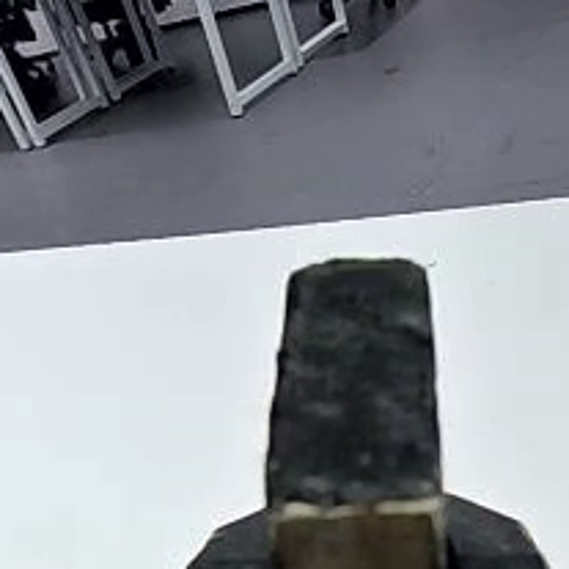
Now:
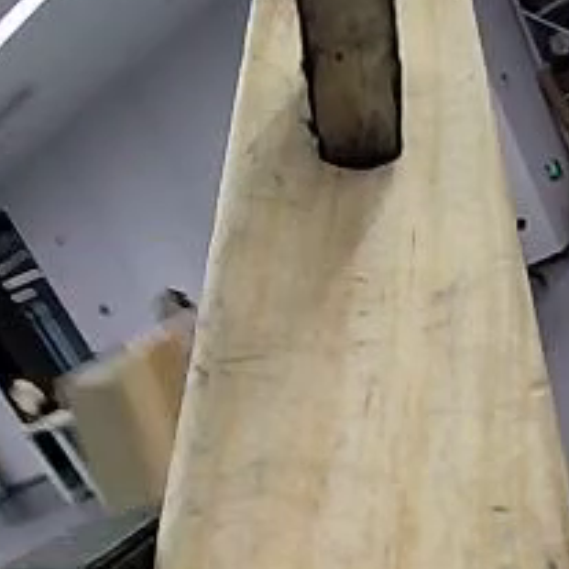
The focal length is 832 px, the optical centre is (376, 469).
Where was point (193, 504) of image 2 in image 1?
moved
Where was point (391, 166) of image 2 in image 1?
moved
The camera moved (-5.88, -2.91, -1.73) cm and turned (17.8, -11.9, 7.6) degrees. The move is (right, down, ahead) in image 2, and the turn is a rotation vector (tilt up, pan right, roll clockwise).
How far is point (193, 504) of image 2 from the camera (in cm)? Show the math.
In image 1: it moved, so can't triangulate
Depth ≈ 8.1 cm
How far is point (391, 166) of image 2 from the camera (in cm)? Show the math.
In image 1: it moved, so can't triangulate
Depth ≈ 10.5 cm
